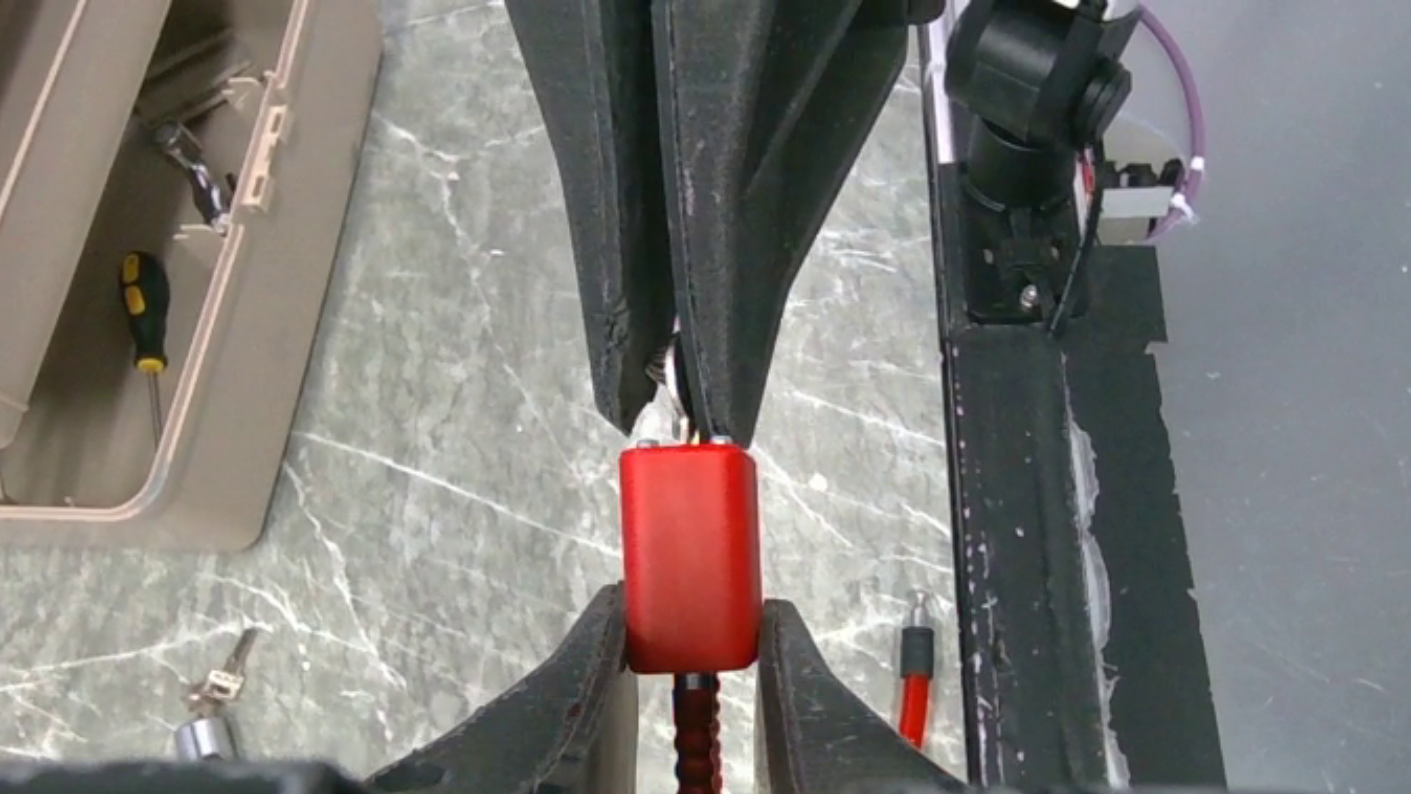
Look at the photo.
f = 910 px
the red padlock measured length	3.0 cm
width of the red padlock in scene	1.8 cm
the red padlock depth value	12.0 cm
